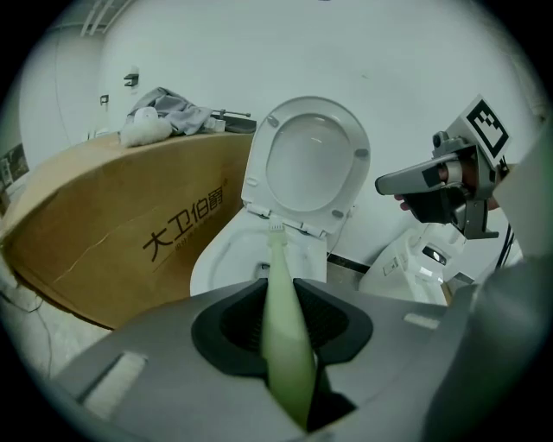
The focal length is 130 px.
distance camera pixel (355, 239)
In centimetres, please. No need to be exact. About 75 cm.
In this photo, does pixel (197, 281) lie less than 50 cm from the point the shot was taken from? Yep.
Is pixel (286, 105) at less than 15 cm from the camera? Nope.
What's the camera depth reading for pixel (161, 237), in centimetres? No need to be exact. About 27 cm.
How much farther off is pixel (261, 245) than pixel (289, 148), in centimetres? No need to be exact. About 15 cm.
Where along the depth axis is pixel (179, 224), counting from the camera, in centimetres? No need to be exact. About 32 cm.
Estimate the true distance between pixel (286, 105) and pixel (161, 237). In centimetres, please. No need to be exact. About 49 cm.
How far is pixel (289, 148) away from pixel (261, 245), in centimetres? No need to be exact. About 36 cm.
